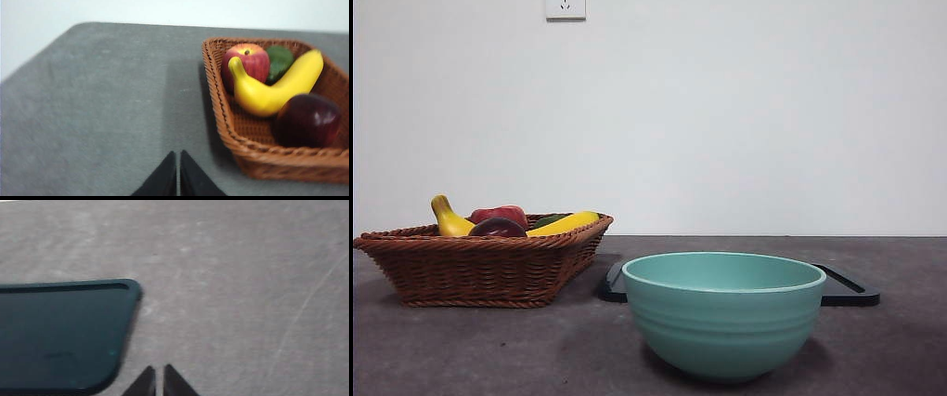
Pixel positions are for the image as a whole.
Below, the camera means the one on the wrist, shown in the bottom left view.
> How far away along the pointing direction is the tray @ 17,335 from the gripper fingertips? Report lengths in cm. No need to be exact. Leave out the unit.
21
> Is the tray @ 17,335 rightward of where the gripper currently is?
no
